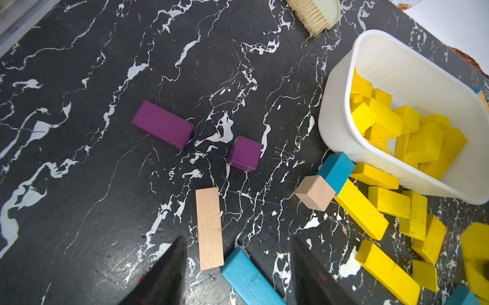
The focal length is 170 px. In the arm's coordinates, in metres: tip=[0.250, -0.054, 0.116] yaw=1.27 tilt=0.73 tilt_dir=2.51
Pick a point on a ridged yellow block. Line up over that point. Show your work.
Ridged yellow block: pixel (426, 248)
Where the gripper would land: (215, 218)
Error right in the image ≈ 0.298 m
Error up in the image ≈ -0.050 m
Image right, in the arm's axes = (cos(yaw), sin(yaw)) = (cos(1.27), sin(1.27)) = (0.296, 0.955)
Image up, in the arm's axes = (-sin(yaw), cos(yaw)) = (-0.955, 0.296)
Move = error right × image right + error up × image up = 0.298 × (0.296, 0.955) + (-0.050) × (-0.955, 0.296) = (0.136, 0.270) m
New position = tip + move = (0.250, -0.054) + (0.136, 0.270) = (0.386, 0.216) m
Length of the move = √(0.136² + 0.270²) = 0.302 m
Already lined up (within 0.02 m)? 0.302 ≥ 0.02, so no
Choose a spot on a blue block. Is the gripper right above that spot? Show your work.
Blue block: pixel (337, 168)
Where the gripper would land: (215, 218)
Error right in the image ≈ 0.150 m
Error up in the image ≈ 0.052 m
Image right, in the arm's axes = (cos(yaw), sin(yaw)) = (cos(1.27), sin(1.27)) = (0.296, 0.955)
Image up, in the arm's axes = (-sin(yaw), cos(yaw)) = (-0.955, 0.296)
Move = error right × image right + error up × image up = 0.150 × (0.296, 0.955) + 0.052 × (-0.955, 0.296) = (-0.005, 0.159) m
New position = tip + move = (0.250, -0.054) + (-0.005, 0.159) = (0.245, 0.105) m
Length of the move = √((-0.005)² + 0.159²) = 0.159 m
Lined up (within 0.02 m)? 0.159 ≥ 0.02, so no
